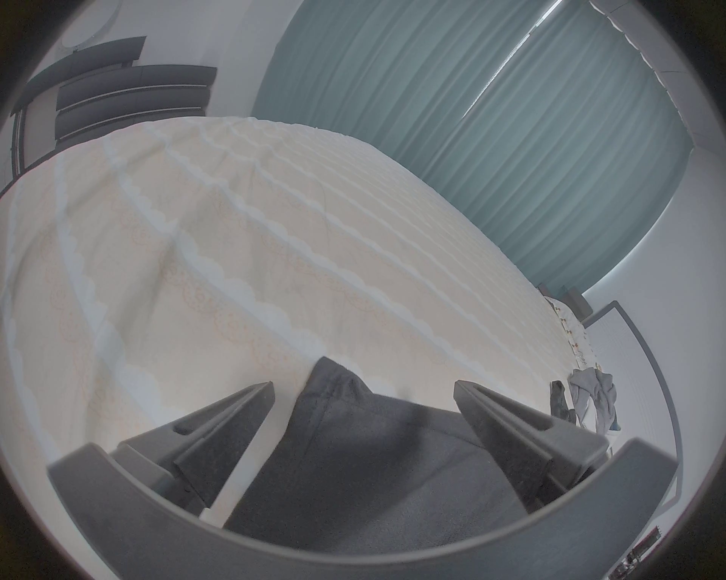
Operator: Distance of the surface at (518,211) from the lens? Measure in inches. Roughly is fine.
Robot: 42 inches
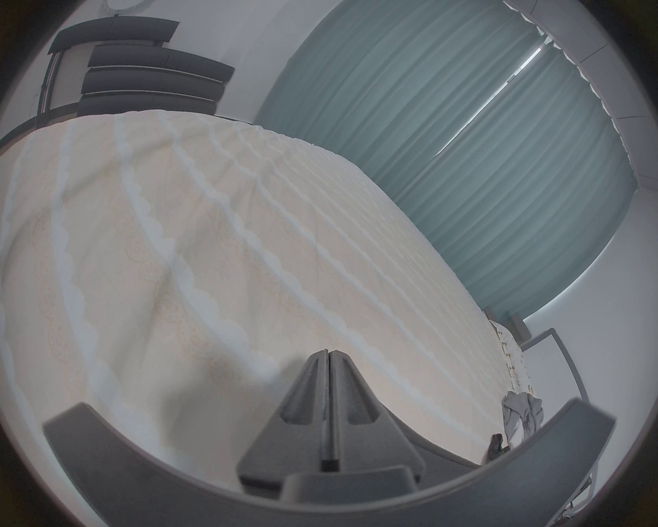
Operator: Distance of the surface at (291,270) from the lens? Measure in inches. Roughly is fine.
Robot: 7 inches
